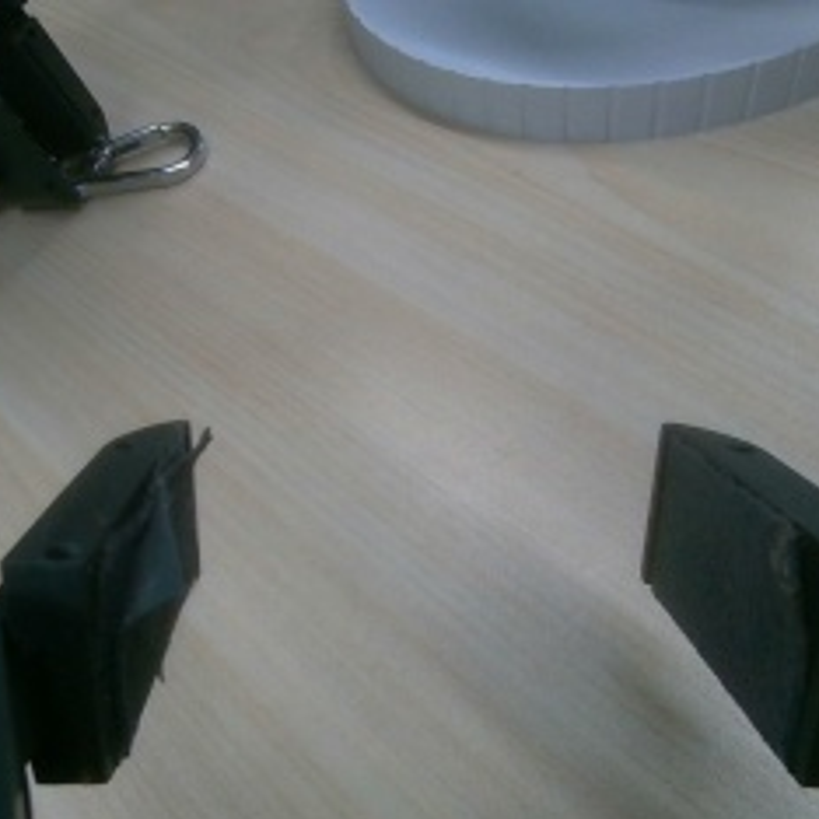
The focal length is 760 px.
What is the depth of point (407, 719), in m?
0.128
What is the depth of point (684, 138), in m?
0.181
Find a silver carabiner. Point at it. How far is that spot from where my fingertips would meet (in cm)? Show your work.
Where the fingertips would meet: at (412, 464), depth ≈ 11.2 cm
Silver carabiner: at (110, 180), depth ≈ 21.8 cm
Ahead = object depth - fingertip depth = 21.8 - 11.2 = 10.6 cm
Right of the fingertips ≈ -7.8 cm
Down from the fingertips ≈ -7.5 cm
Distance = sqrt(ahead^2 + right^2 + down^2) = sqrt(10.6^2 + (-7.8)^2 + (-7.5)^2) = 15.1 cm
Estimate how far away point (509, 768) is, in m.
0.121
